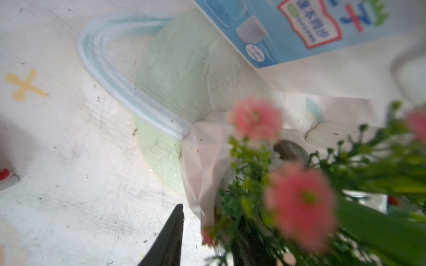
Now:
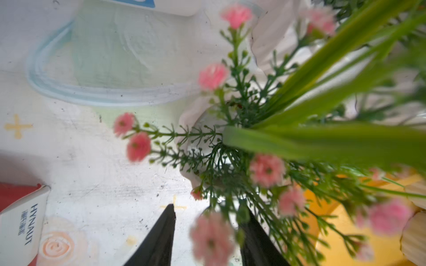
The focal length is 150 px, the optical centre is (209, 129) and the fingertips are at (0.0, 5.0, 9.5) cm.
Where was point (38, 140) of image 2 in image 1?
[42, 116]
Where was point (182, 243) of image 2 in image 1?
out of view
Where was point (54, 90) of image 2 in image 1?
[102, 73]
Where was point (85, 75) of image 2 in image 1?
[147, 78]
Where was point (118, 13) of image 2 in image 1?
[216, 44]
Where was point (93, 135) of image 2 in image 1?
[115, 144]
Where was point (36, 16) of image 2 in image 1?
out of view
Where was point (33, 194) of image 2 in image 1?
out of view
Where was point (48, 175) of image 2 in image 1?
[27, 163]
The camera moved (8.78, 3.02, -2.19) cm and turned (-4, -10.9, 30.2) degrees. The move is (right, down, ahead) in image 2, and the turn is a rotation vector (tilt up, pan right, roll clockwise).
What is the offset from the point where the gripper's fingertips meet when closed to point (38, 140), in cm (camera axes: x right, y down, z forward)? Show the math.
Match in image 1: (42, 116)
Lens distortion: small
With the camera's turn undone = (42, 116) rotated by (4, 10.9, -30.2) degrees = (106, 174)
Parallax in x = 106 - 38 = 68 px
Pixels from centre = 106 - 209 = -103 px
Depth = (focal length * move right - pixels from centre * move ahead) / parallax = (150 * 8.78 - (-103) * (-2.19)) / 68 = (1317 - 225.57) / 68 = 1091.43 / 68 = 16.1 cm
Right of the camera = (x - centre x) * depth / focal length = (38 - 209) * 16.1 / 150 = -18.4 cm
Down from the camera = (y - centre y) * depth / focal length = (140 - 129) * 16.1 / 150 = 1.2 cm
Offset = (right, down, depth) - fingertips = (-18.4, 1.2, 16.1) - (0.0, 5.0, 9.5) = (-18.4, -3.8, 6.6) cm
Would the fingertips close on that exact spot? no
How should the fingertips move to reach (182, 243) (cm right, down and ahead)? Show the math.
Match in image 1: out of view, so can't triangulate
Estimated depth ~ 19.6 cm
Right of the camera ~ -3.5 cm
Down from the camera ~ 14.0 cm
Offset = (right, down, depth) - fingertips = (-3.5, 14.0, 19.6) - (0.0, 5.0, 9.5) = (-3.5, 9.0, 10.1) cm
Would the fingertips close on that exact spot? no
